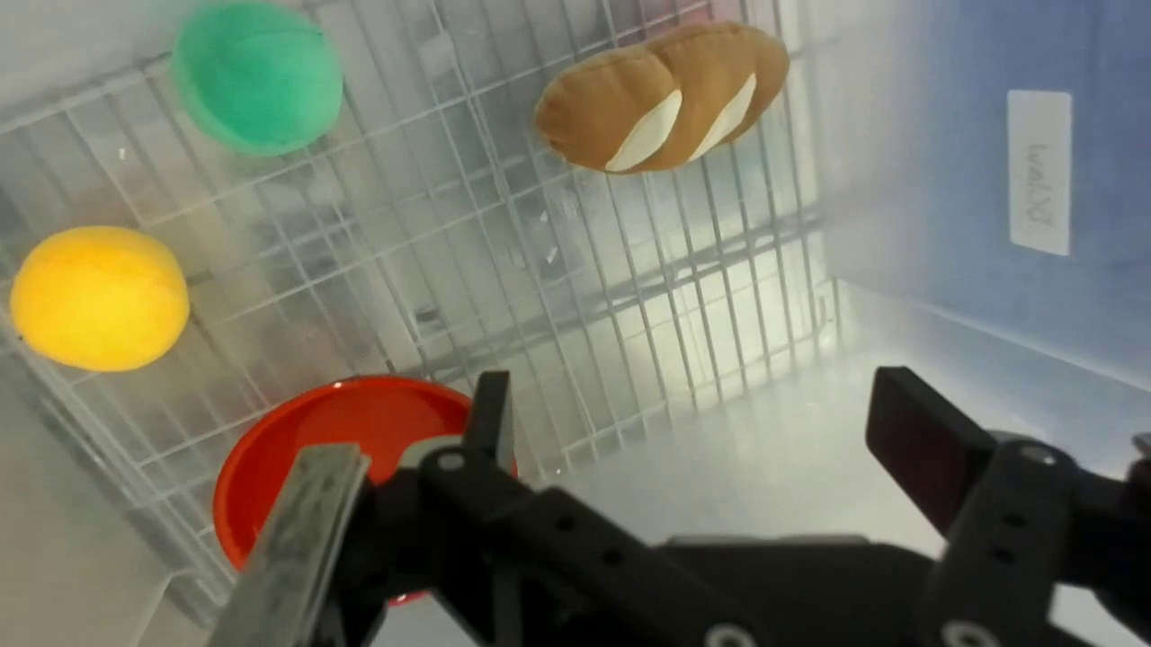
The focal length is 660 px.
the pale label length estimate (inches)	2.8
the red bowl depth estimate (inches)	15.0
